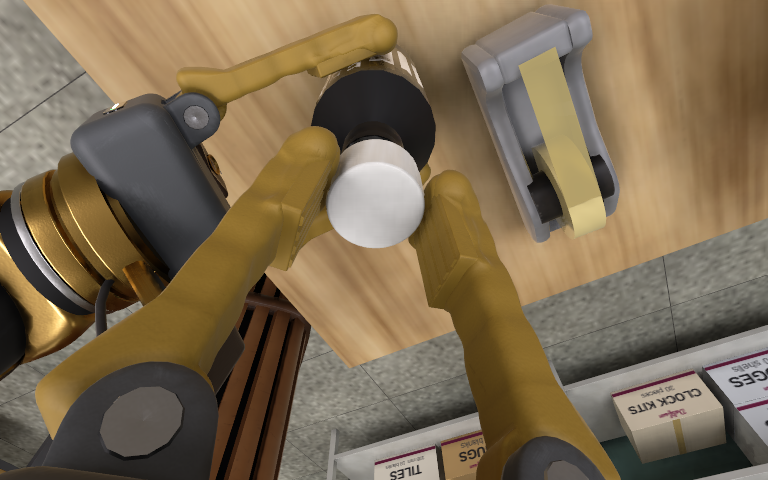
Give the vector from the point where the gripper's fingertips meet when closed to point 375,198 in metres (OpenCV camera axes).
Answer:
(0.000, 0.005, -0.012)

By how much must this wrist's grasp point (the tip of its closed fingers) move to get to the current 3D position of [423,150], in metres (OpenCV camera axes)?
(0.020, -0.022, 0.041)

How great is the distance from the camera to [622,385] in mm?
1533

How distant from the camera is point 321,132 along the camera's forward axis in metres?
0.117

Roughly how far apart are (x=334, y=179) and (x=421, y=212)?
2.9 centimetres

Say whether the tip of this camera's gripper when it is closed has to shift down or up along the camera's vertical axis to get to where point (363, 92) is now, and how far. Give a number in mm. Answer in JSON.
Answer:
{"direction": "up", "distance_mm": 42}

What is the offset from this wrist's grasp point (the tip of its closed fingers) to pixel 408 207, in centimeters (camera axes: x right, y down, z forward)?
(1.0, 0.7, -1.0)

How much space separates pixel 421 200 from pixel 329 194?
0.093 feet

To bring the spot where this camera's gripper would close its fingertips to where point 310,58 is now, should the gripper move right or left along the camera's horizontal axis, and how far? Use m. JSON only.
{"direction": "left", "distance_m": 0.029}

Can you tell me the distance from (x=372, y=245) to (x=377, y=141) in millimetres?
34

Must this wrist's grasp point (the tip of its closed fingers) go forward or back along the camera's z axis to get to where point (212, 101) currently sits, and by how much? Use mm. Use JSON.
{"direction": "forward", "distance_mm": 25}

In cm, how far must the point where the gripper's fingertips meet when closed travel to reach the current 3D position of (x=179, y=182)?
8.0

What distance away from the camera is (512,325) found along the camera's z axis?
9.2cm

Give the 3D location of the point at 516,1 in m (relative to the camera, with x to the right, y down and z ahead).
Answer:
(0.079, -0.142, 0.236)

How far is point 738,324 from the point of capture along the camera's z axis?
157.0 cm

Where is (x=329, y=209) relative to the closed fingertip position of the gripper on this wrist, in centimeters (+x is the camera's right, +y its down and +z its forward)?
(-1.5, 0.8, -1.0)

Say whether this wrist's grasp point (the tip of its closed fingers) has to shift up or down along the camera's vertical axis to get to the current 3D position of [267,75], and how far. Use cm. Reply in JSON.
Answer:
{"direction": "up", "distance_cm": 5.1}

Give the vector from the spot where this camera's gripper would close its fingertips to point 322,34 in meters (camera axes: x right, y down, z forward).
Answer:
(-0.024, -0.070, 0.035)

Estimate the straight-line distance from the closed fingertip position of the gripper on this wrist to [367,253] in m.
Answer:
0.205

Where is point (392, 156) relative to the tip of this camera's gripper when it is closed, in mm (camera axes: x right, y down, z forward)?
(5, -8, -11)
